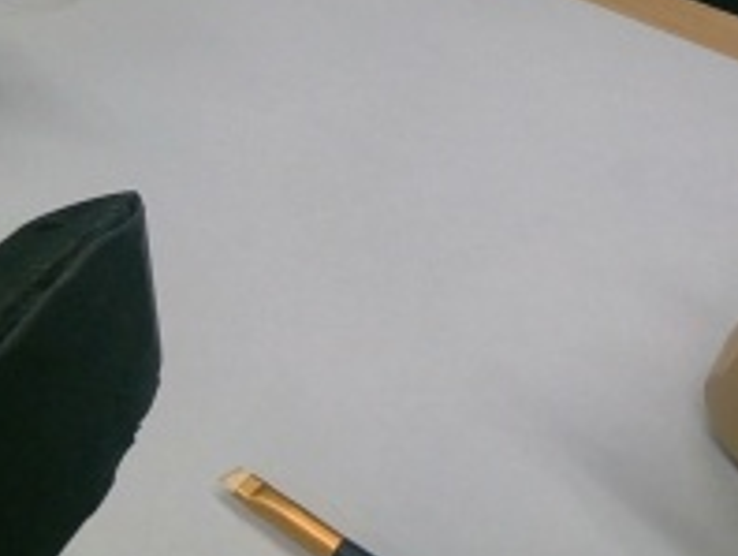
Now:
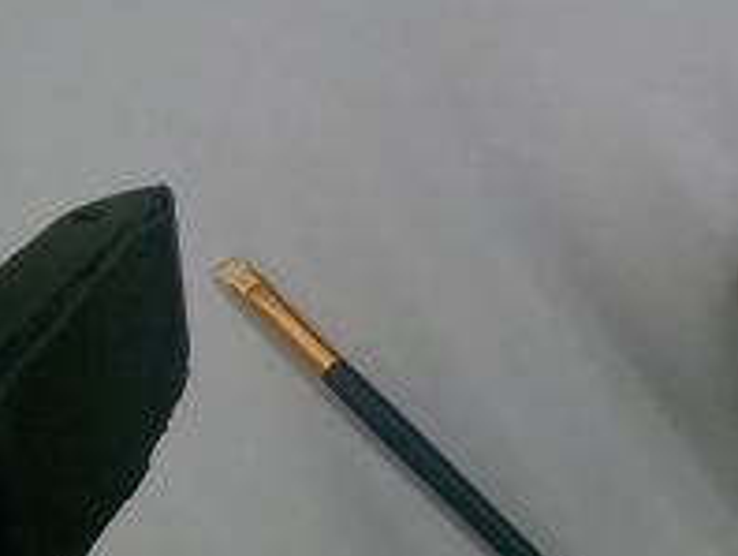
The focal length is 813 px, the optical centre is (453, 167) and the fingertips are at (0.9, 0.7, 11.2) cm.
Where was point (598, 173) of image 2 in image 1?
[559, 356]
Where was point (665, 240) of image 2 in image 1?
[632, 399]
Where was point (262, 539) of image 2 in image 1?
out of view
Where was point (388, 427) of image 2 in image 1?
out of view
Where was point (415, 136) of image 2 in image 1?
[391, 351]
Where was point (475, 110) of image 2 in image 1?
[440, 325]
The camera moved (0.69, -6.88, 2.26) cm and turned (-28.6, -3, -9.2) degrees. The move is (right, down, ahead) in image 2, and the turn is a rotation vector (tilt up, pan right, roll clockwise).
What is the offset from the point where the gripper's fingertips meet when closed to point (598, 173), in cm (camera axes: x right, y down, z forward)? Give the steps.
In image 1: (559, 356)
Lens distortion: small
Without the rotation = (559, 356) rotated by (28.6, 3, 9.2) degrees = (605, -38)
Disparity in y = -38 - 173 = -211 px
Pixels from centre = -38 - 167 = -205 px
Depth = (focal length · move down - pixels from centre · move ahead) / disparity = (813 · (-6.88) - (-205) · 2.26) / (-211) = (-5593.44 - (-463.3)) / (-211) = -5130.14 / (-211) = 24.3 cm
Right of the camera = (x - centre x) · depth / focal length = (598 - 453) · 24.3 / 813 = 4.3 cm
Down from the camera = (y - centre y) · depth / focal length = (173 - 167) · 24.3 / 813 = 0.2 cm
Offset = (right, down, depth) - fingertips = (4.3, 0.2, 24.3) - (0.9, 0.7, 11.2) = (3.4, -0.5, 13.1) cm
Would the fingertips close on that exact spot? no
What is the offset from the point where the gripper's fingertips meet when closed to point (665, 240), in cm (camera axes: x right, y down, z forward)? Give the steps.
In image 1: (632, 399)
Lens distortion: small
Without the rotation = (632, 399) rotated by (28.6, 3, 9.2) degrees = (667, 15)
Disparity in y = 15 - 240 = -225 px
Pixels from centre = 15 - 167 = -152 px
Depth = (focal length · move down - pixels from centre · move ahead) / disparity = (813 · (-6.88) - (-152) · 2.26) / (-225) = (-5593.44 - (-343.52)) / (-225) = -5249.92 / (-225) = 23.3 cm
Right of the camera = (x - centre x) · depth / focal length = (665 - 453) · 23.3 / 813 = 6.1 cm
Down from the camera = (y - centre y) · depth / focal length = (240 - 167) · 23.3 / 813 = 2.1 cm
Offset = (right, down, depth) - fingertips = (6.1, 2.1, 23.3) - (0.9, 0.7, 11.2) = (5.2, 1.4, 12.1) cm
Would the fingertips close on that exact spot? no
